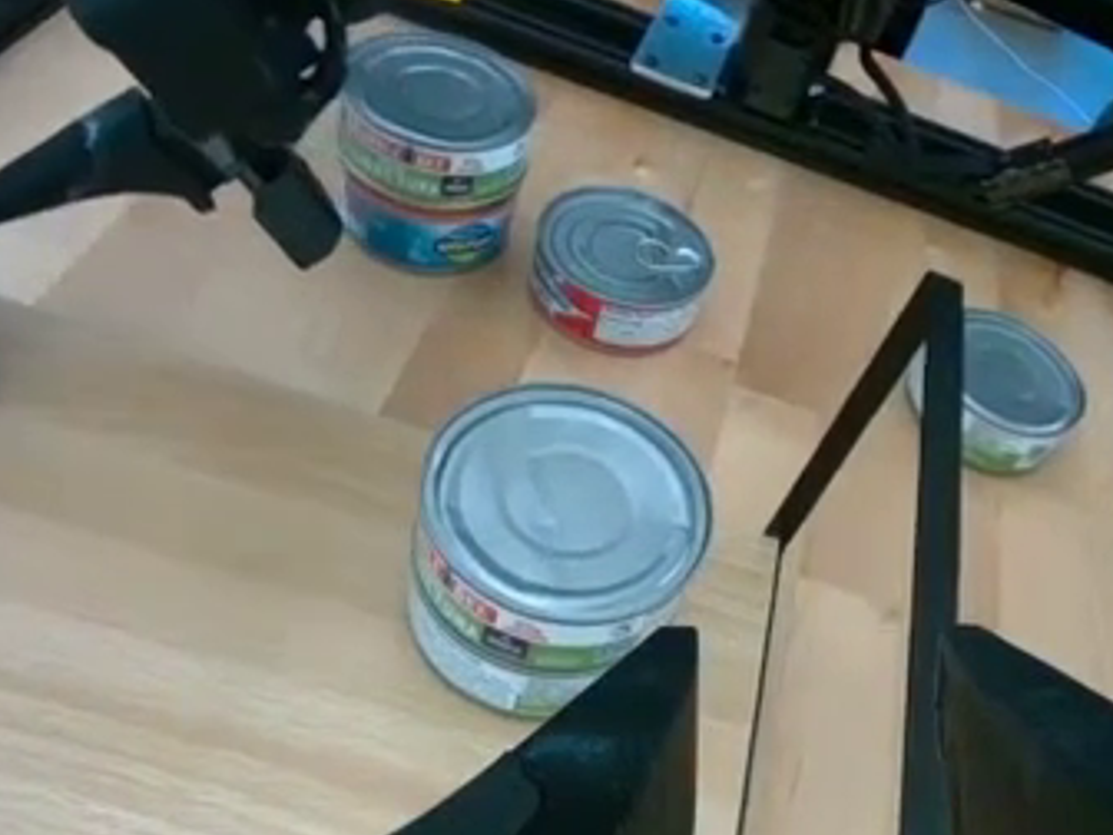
The tin @ (x=1025, y=399) would fall on which page of a book spread, left or right, if the image is printed mirrored? Answer: left
If someone blew on the tin @ (x=1025, y=399) from the side facing the middle of the photo, which way would it drift in the image, left or right? Answer: right
